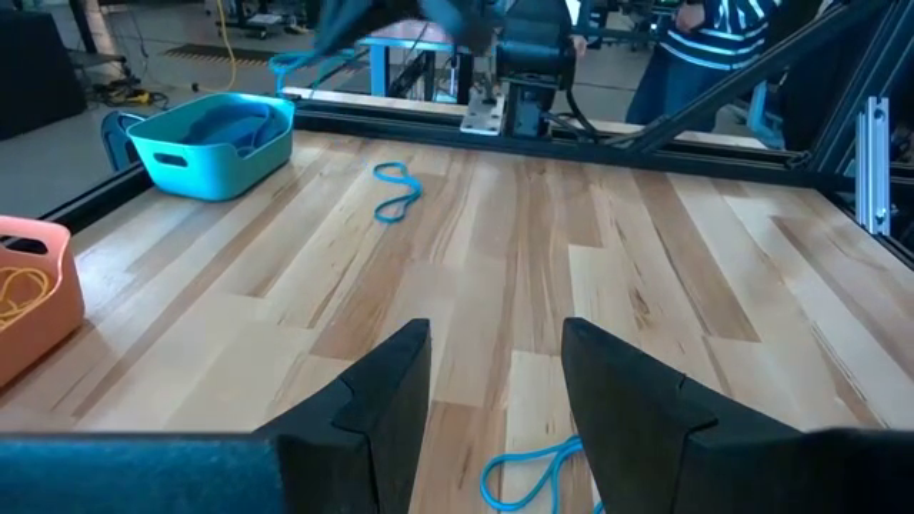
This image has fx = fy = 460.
[request] Should a rope on the teal basket at <204, 172> be pulled rightwards to centre it in the frame?
[reply] yes
[request] From the viewpoint of someone looking out from the camera, is the orange basket at <36, 329> on their left or right?
[reply] left
[request] If the robot kept only the right half of the image, would the teal basket at <204, 172> still be visible?
[reply] no
[request] In the picture, is moving to the orange basket at <36, 329> from the centre a move towards or away from the left edge?
[reply] towards
